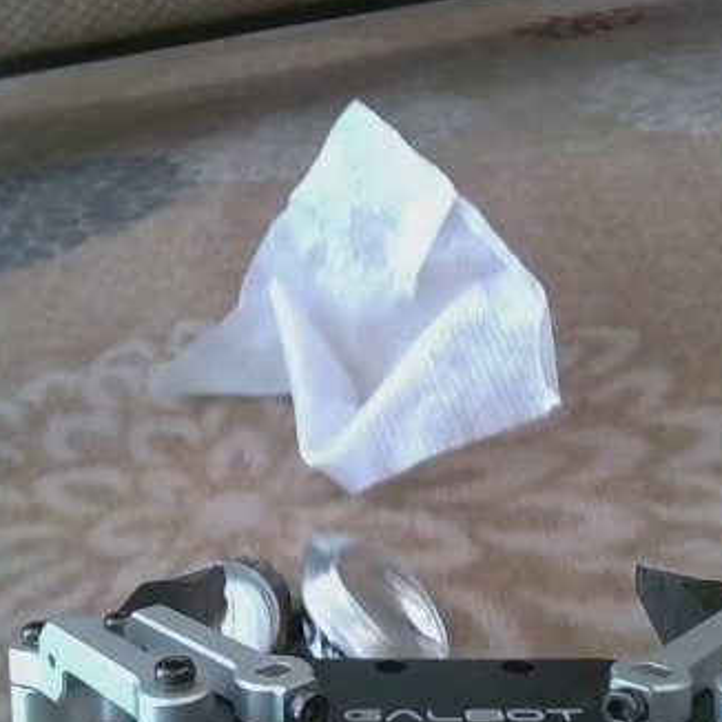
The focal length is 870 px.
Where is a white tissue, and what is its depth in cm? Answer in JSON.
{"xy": [388, 311], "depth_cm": 40.0}
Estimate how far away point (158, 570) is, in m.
0.352
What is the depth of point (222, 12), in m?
1.805
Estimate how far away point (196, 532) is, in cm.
36.8
